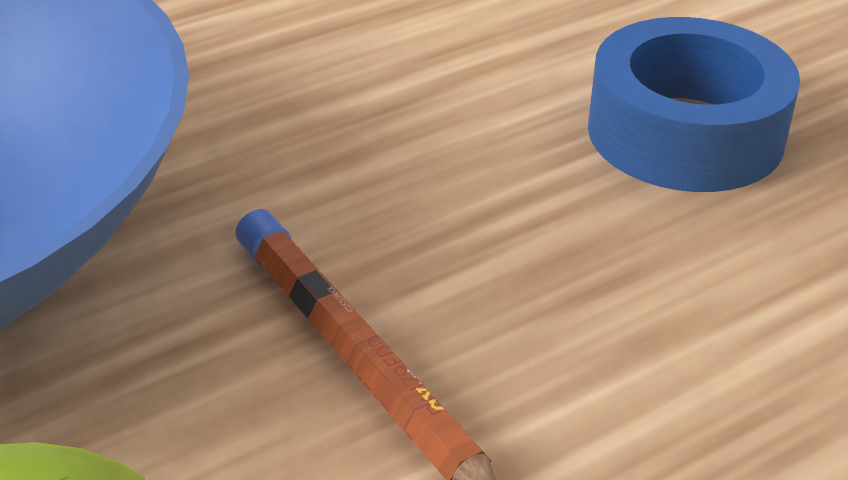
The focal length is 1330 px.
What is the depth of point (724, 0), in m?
0.38
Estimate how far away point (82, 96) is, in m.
0.30
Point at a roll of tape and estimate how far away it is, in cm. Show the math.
Location: (689, 131)
Opposite edges: (592, 88), (790, 120)
Span in pixels = √((790 - 592)² + (120 - 88)²) = 201 px
Actual span ≈ 4.6 cm
Depth = focal length · actual span / span in pixels = 1330 · 4.6 / 201 = 30.4 cm
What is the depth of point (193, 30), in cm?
36.4
